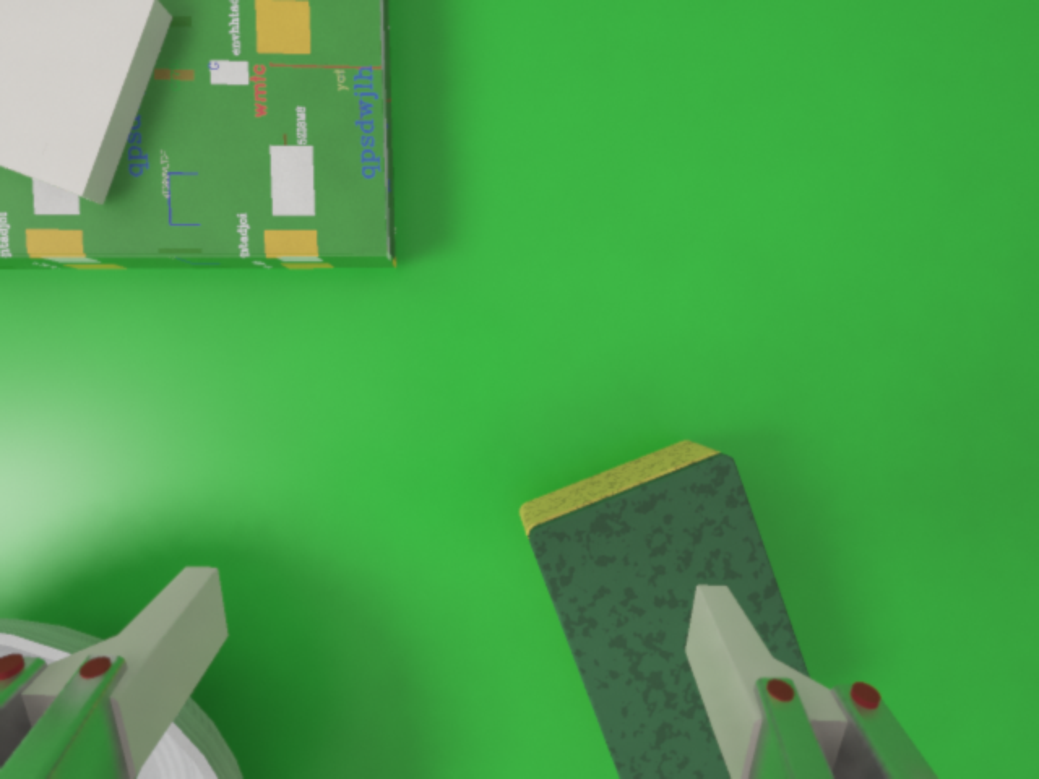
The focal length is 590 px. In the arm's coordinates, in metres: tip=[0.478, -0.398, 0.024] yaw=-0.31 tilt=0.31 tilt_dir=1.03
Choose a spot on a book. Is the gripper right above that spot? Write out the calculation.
Book: at (236, 151)
Spot straight below the gripper: (462, 513)
Error right in the picture ≈ -0.075 m
Error up in the picture ≈ 0.120 m
Picture right, in the arm's axes = (cos(yaw), sin(yaw)) = (cos(-0.31), sin(-0.31)) = (0.952, -0.305)
Picture up, in the arm's axes = (-sin(yaw), cos(yaw)) = (0.305, 0.952)
Move = error right × picture right + error up × picture up = -0.075 × (0.952, -0.305) + 0.120 × (0.305, 0.952) = (-0.035, 0.137) m
New position = tip + move = (0.478, -0.398) + (-0.035, 0.137) = (0.443, -0.261) m
Length of the move = √((-0.035)² + 0.137²) = 0.141 m
Lined up (within 0.02 m)? 0.141 ≥ 0.02, so no
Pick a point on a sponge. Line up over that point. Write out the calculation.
Sponge: at (640, 596)
Spot straight below the gripper: (462, 513)
Error right in the picture ≈ 0.059 m
Error up in the picture ≈ -0.016 m
Picture right, in the arm's axes = (cos(yaw), sin(yaw)) = (cos(-0.31), sin(-0.31)) = (0.952, -0.305)
Picture up, in the arm's axes = (-sin(yaw), cos(yaw)) = (0.305, 0.952)
Move = error right × picture right + error up × picture up = 0.059 × (0.952, -0.305) + (-0.016) × (0.305, 0.952) = (0.051, -0.033) m
New position = tip + move = (0.478, -0.398) + (0.051, -0.033) = (0.529, -0.431) m
Length of the move = √(0.051² + (-0.033)²) = 0.061 m
Lined up to begin with (within 0.02 m)? 0.061 ≥ 0.02, so no
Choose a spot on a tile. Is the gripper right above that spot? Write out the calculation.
Tile: at (73, 86)
Spot straight below the gripper: (462, 513)
Error right in the picture ≈ -0.117 m
Error up in the picture ≈ 0.132 m
Picture right, in the arm's axes = (cos(yaw), sin(yaw)) = (cos(-0.31), sin(-0.31)) = (0.952, -0.305)
Picture up, in the arm's axes = (-sin(yaw), cos(yaw)) = (0.305, 0.952)
Move = error right × picture right + error up × picture up = -0.117 × (0.952, -0.305) + 0.132 × (0.305, 0.952) = (-0.071, 0.161) m
New position = tip + move = (0.478, -0.398) + (-0.071, 0.161) = (0.407, -0.237) m
Length of the move = √((-0.071)² + 0.161²) = 0.176 m
Lined up (within 0.02 m)? 0.176 ≥ 0.02, so no
